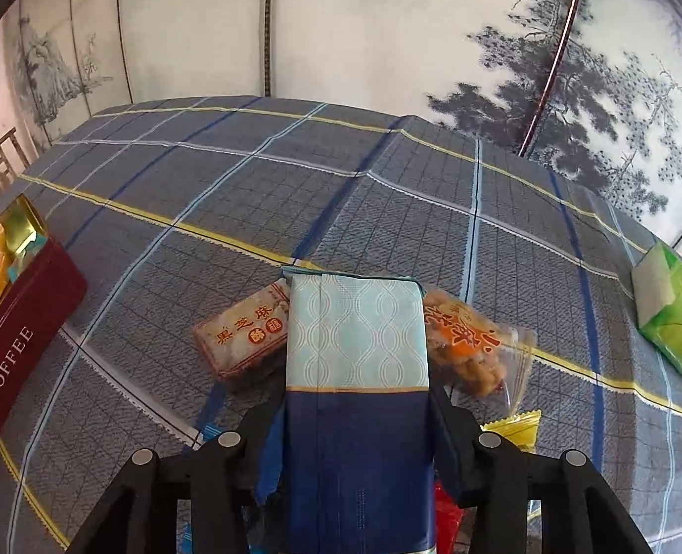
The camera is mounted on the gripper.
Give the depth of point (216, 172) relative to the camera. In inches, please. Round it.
10 inches
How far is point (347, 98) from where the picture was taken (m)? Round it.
0.50 metres
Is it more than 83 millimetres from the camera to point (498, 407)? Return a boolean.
true
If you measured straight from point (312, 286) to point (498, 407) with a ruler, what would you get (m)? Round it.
0.11 metres
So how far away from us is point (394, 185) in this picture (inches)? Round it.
9 inches
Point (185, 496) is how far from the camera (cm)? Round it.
6 centimetres
